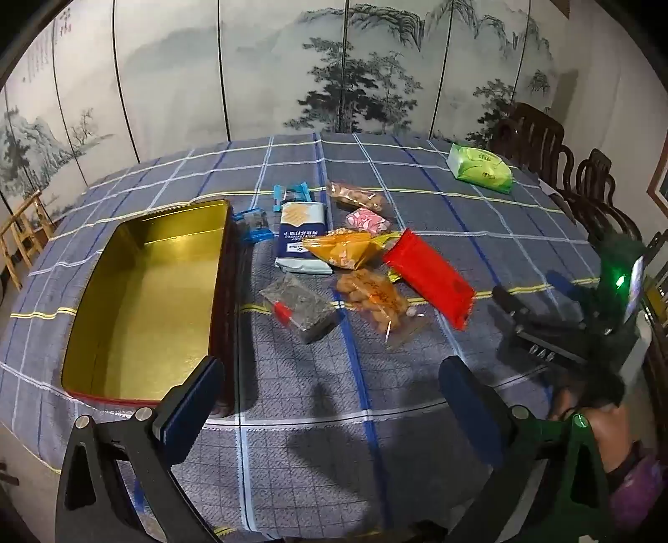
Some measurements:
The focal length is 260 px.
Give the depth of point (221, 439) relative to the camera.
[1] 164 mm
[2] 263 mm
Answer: [1] 164 mm
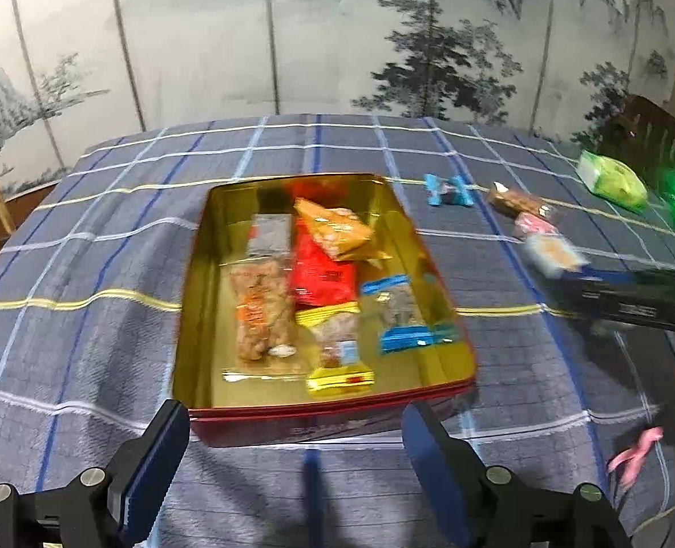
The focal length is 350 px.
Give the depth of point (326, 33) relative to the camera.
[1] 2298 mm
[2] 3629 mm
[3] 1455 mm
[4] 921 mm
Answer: [4] 921 mm
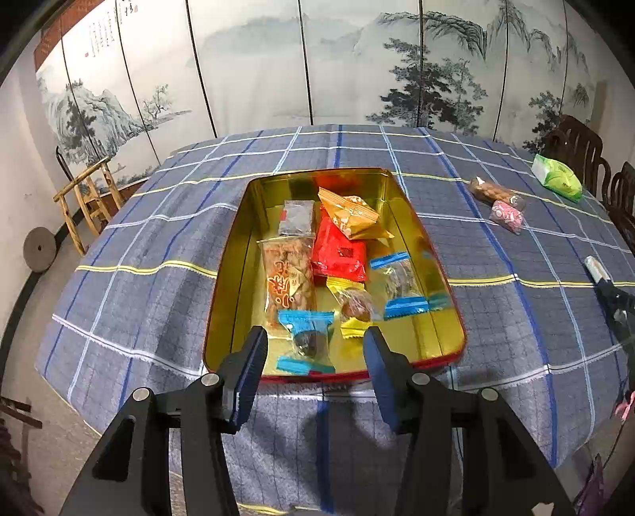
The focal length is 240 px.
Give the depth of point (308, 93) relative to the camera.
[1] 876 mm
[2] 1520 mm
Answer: [1] 876 mm
